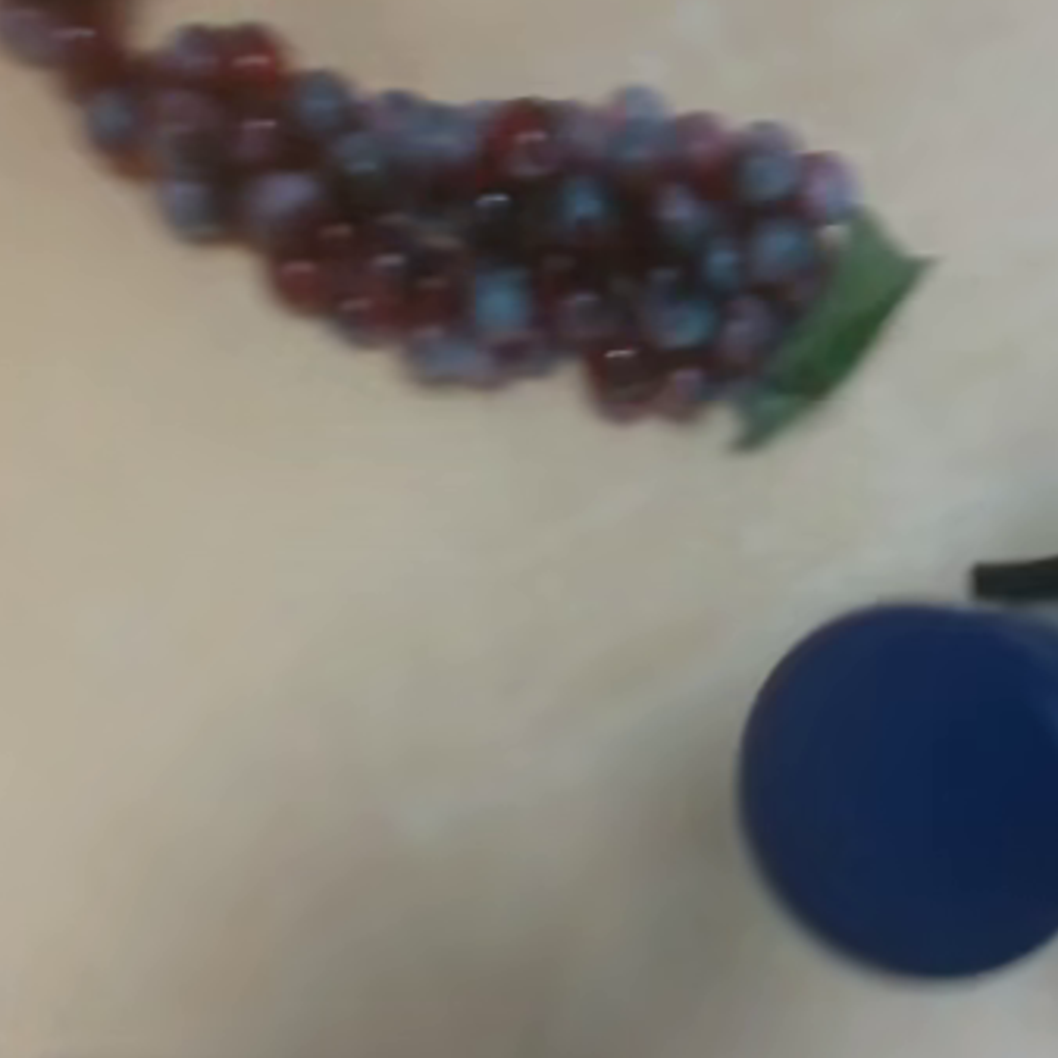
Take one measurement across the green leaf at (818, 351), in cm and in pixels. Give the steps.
Physical size ≈ 6.6 cm
Edge pixels: (753, 450), (892, 241)
Apparent size = √((892 − 753)² + (450 − 241)²) = 251 px
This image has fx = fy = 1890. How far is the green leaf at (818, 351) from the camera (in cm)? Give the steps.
Distance from the camera = focal length × physical size ÷ apparent size = 1890 × 6.6 ÷ 251 = 49.7 cm
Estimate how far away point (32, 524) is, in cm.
41.3
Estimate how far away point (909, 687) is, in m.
0.241
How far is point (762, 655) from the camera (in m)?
0.506
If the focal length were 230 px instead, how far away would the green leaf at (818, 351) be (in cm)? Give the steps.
Distance from the camera = focal length × physical size ÷ apparent size = 230 × 6.6 ÷ 251 = 6.0 cm
